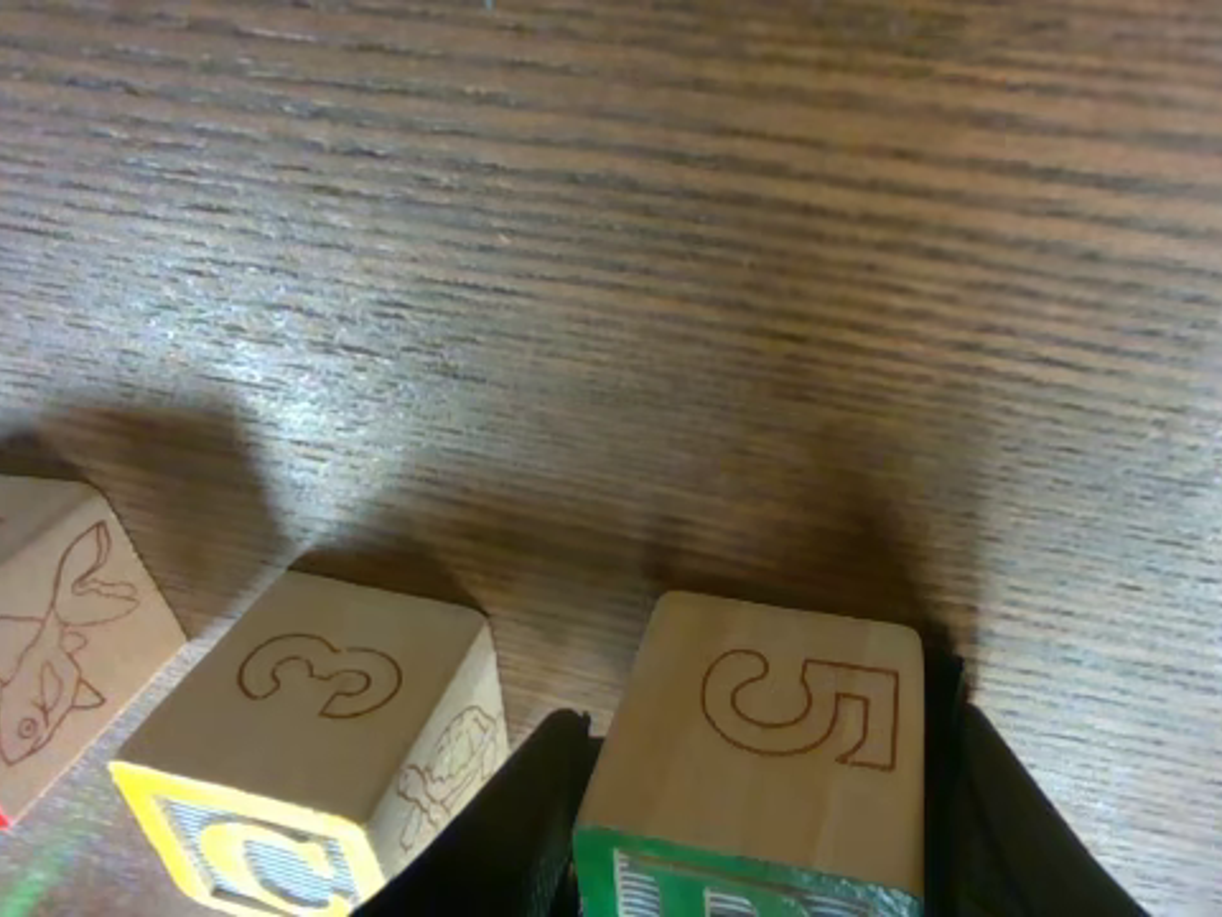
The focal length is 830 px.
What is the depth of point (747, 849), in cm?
7.0
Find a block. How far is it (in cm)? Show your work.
Pixel: (44, 635)
Opposite edges: (45, 482), (45, 790)
Size in pixels = 790 - 482 = 308 px
Actual size ≈ 3.8 cm
Distance = focal length * actual size / size in pixels = 830 * 3.8 / 308 = 10.2 cm
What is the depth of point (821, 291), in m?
0.072
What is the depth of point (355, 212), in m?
0.077
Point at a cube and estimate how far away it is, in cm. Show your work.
Pixel: (752, 813)
Opposite edges: (602, 755), (922, 755)
Size in pixels = 922 - 602 = 320 px
Actual size ≈ 3.0 cm
Distance = focal length * actual size / size in pixels = 830 * 3.0 / 320 = 7.8 cm
